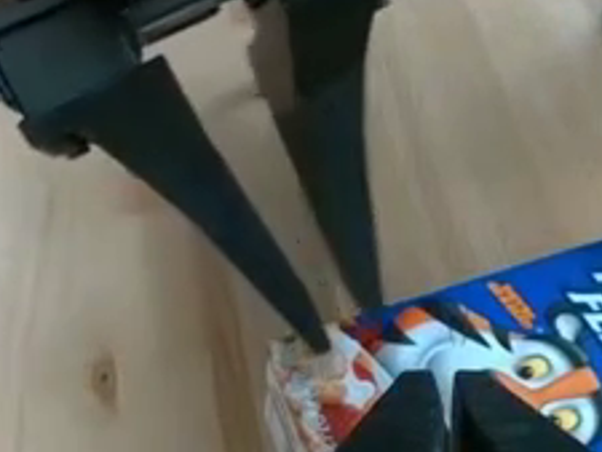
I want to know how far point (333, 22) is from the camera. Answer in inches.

Point (333, 22) sits about 7.0 in away.

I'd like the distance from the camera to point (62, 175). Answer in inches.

I'd estimate 13.6 in.

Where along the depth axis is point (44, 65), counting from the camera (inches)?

Its depth is about 6.5 in.

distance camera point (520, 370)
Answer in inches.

About 8.1 in.

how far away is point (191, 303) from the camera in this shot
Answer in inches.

It's about 12.3 in away.

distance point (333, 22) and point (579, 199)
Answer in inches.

Looks like 5.8 in.

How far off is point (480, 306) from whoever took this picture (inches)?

Roughly 8.5 in from the viewpoint.

